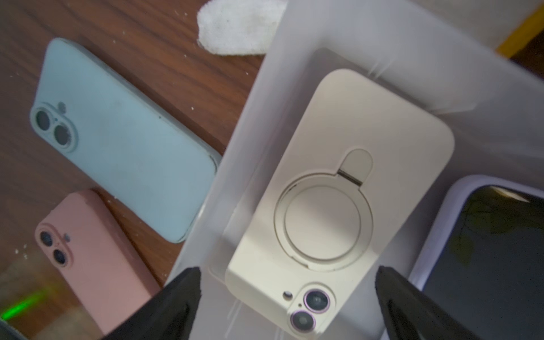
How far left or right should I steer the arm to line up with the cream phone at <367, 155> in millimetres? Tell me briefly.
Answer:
Approximately 51 mm to the right.
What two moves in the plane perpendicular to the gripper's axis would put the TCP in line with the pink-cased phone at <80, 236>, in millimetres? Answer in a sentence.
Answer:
Go 170 mm to the left and 33 mm down.
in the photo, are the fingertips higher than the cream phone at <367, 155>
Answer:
No.
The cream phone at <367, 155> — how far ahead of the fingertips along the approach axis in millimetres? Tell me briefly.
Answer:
39 mm.
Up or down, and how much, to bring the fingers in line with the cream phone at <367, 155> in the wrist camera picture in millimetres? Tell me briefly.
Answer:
Around 46 mm up, I think.
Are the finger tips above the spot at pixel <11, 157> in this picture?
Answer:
No.
